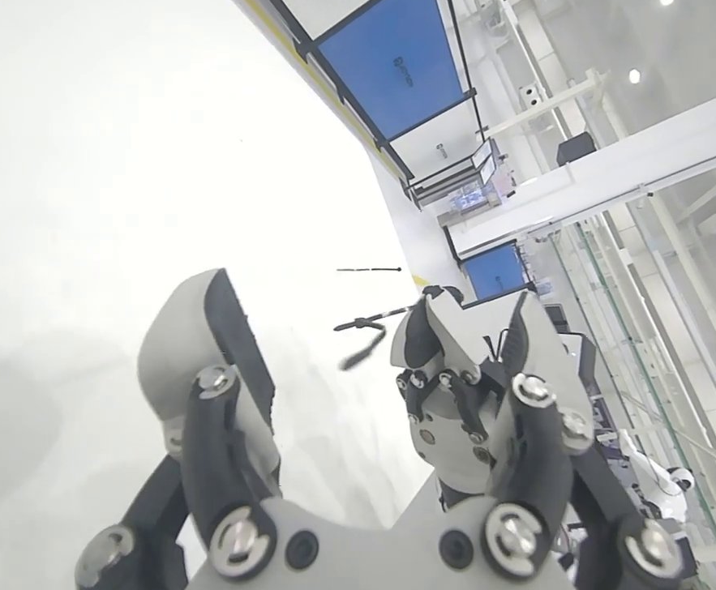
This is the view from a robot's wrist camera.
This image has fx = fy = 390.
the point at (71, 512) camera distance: 5.5 in
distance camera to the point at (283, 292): 12.3 in
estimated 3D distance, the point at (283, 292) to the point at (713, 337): 214.8 in
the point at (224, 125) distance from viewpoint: 12.5 in
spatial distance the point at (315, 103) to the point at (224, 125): 10.4 in
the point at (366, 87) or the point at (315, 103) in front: the point at (315, 103)
